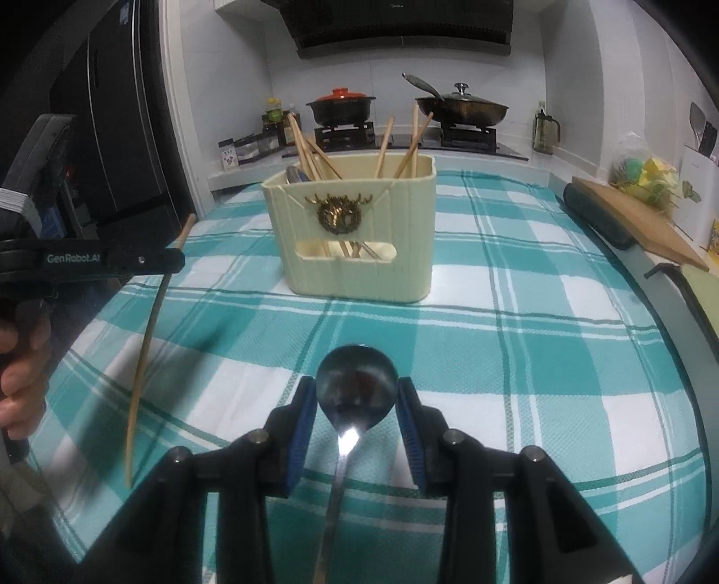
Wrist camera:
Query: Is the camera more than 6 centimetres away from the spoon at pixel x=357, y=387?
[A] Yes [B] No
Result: A
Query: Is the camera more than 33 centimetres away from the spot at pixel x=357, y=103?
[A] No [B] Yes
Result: B
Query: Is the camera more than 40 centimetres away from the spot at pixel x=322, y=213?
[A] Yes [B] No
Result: B
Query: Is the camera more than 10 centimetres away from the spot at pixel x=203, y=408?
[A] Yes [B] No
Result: A
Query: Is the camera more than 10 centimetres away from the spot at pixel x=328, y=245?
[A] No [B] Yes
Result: B
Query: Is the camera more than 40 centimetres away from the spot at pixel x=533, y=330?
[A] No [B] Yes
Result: A
